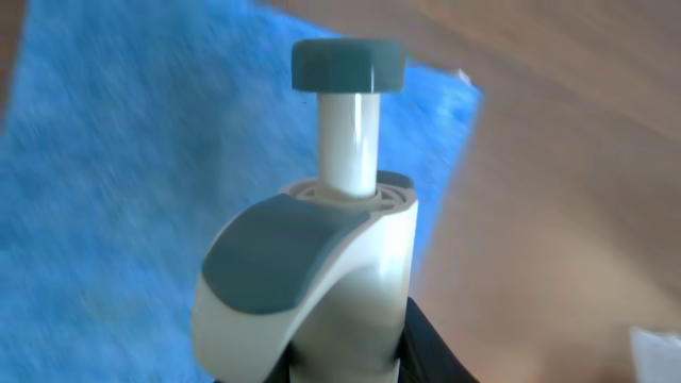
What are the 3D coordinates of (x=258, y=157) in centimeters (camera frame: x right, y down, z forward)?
(-5.3, -2.5, 24.6)

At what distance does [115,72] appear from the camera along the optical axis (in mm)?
217

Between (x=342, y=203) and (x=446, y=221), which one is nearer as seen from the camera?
(x=342, y=203)

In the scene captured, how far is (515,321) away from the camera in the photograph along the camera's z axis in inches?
12.98

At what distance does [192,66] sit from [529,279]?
13.27 inches

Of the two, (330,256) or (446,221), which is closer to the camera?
(330,256)

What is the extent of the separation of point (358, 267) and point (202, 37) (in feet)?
0.703

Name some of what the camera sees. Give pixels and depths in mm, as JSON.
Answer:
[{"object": "grey plunger button", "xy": [349, 66], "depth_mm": 61}, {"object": "cloth", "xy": [128, 182], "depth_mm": 231}]

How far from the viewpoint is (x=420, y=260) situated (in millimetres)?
293

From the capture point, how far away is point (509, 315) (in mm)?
326

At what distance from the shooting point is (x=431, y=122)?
26.7cm

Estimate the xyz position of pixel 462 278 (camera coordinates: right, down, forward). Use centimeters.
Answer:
(11.5, 7.6, 30.6)

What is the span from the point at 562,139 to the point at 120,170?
0.352 metres

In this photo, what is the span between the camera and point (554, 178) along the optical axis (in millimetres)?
307

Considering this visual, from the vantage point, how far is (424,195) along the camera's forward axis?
0.279 meters

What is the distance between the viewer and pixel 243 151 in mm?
243

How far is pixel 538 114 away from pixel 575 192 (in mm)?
85

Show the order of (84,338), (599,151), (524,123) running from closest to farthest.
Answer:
(84,338) → (524,123) → (599,151)
